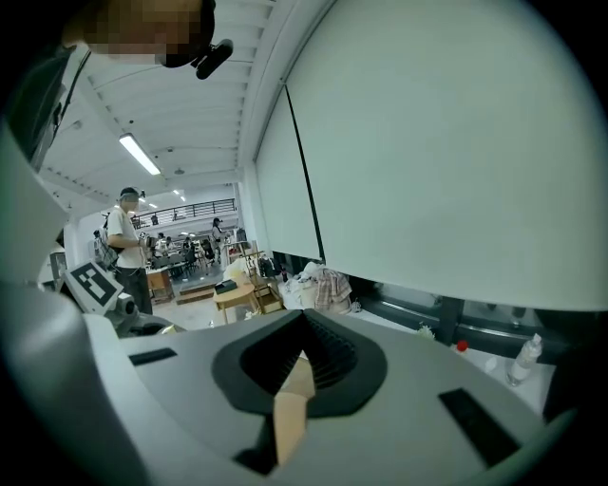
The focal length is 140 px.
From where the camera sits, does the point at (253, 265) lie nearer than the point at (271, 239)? Yes.
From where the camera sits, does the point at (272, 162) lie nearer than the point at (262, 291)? Yes.
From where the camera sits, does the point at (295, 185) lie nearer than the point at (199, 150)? Yes.
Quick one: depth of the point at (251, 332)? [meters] 0.06m.
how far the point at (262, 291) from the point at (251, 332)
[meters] 2.54m.
